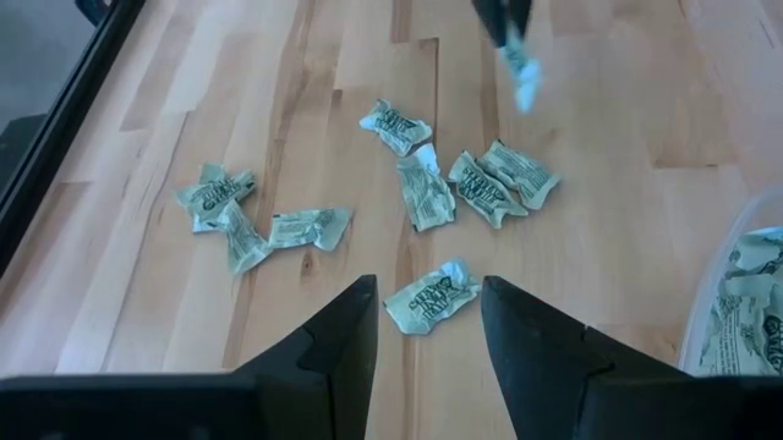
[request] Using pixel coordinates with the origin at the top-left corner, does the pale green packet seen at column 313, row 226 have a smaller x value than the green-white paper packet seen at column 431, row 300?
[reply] yes
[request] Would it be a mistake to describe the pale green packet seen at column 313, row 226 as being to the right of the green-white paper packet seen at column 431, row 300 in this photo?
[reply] yes
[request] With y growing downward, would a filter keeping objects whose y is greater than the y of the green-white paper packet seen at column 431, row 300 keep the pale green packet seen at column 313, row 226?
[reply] no
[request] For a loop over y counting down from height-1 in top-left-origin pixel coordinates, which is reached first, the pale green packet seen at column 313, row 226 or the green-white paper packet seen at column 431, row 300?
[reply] the green-white paper packet
